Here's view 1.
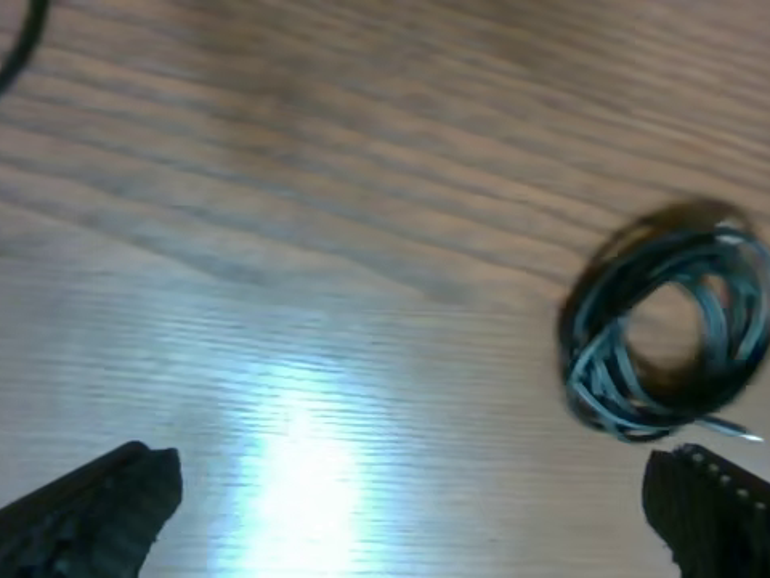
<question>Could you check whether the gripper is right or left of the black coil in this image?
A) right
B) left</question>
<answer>B</answer>
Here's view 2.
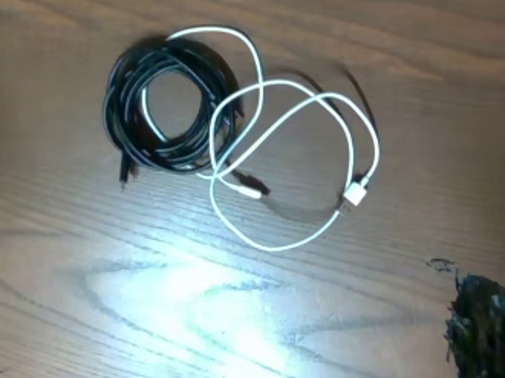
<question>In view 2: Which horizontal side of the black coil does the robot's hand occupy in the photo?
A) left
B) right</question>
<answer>B</answer>
